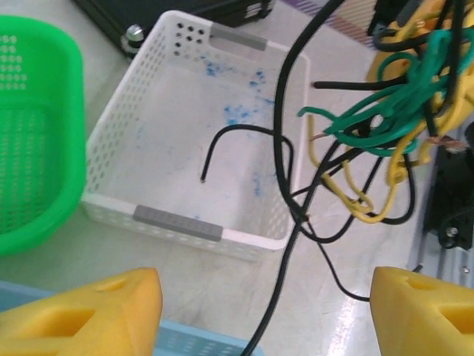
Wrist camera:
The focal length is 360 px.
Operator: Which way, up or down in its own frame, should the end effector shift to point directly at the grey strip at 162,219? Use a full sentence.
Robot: In the gripper's frame, the vertical direction toward the grey strip at 162,219 is down.
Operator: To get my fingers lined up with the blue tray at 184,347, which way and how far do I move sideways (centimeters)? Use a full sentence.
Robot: The off-center distance of the blue tray at 184,347 from the gripper centerline is 6.9cm left.
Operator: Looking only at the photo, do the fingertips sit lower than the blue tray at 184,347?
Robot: No.
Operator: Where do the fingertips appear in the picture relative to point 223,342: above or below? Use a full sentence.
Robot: In the picture, the fingertips are above point 223,342.
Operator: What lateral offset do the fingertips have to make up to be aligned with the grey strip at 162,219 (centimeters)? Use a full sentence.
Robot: The sideways correction needed to align the end effector with the grey strip at 162,219 is 8.9cm left.
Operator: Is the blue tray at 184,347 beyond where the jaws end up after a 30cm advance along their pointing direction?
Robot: No.
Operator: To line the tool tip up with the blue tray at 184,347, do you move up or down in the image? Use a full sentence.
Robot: Going by the hand-eye camera, the hand must shift toward the blue tray at 184,347 down.
